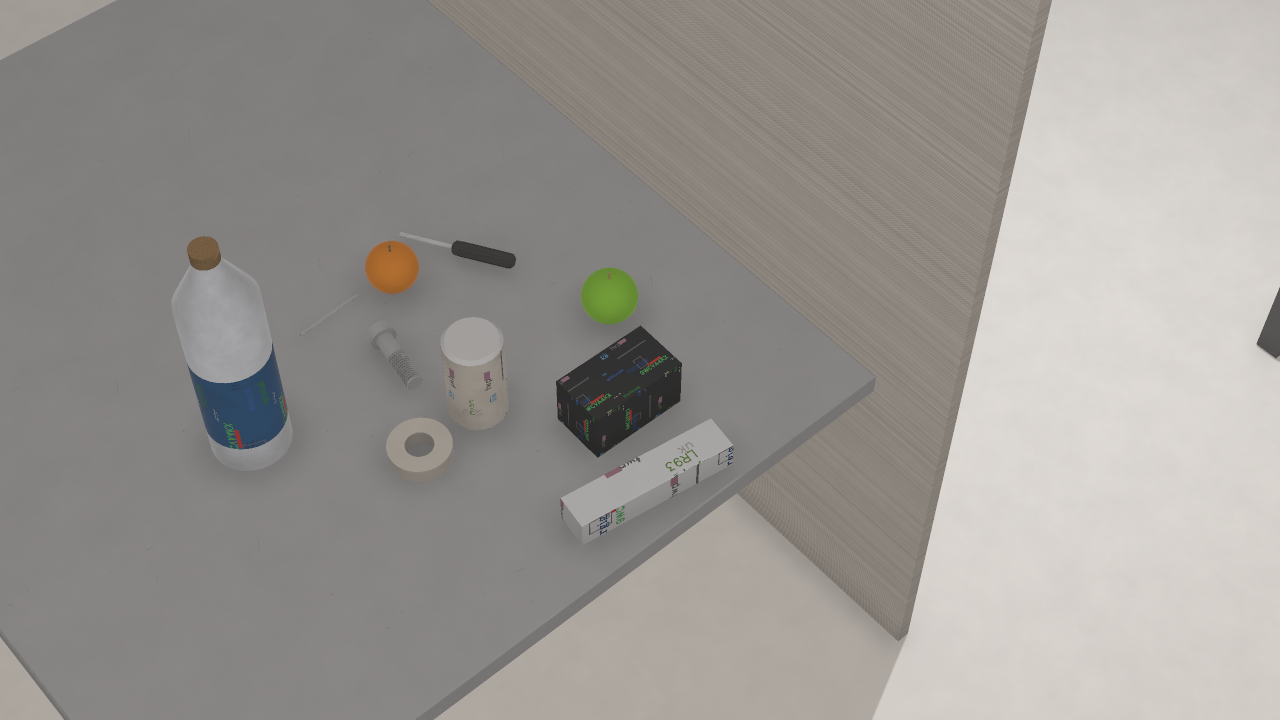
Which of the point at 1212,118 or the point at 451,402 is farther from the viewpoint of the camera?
the point at 1212,118

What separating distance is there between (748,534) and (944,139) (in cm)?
98.6

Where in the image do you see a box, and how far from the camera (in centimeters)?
[646,481], 203.6 centimeters

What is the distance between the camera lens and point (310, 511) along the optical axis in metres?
2.055

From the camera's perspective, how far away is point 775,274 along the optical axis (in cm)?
251.7

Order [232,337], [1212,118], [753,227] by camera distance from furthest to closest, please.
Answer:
[1212,118]
[753,227]
[232,337]

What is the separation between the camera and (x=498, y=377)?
6.771 ft

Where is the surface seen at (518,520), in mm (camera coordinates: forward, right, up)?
(2050, -127, -168)

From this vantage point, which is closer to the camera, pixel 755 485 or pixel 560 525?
pixel 560 525

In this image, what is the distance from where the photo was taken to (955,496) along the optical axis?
2.963m

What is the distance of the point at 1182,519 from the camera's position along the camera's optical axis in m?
2.941

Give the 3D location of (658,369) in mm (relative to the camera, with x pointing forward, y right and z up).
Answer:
(2086, 20, -10)

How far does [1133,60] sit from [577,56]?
4.463 ft

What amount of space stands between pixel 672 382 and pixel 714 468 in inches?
4.13

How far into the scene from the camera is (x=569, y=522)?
203.4 cm

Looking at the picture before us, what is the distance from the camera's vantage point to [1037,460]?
9.860 ft

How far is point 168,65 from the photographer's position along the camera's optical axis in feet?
8.087

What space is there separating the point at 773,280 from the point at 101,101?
2.870ft
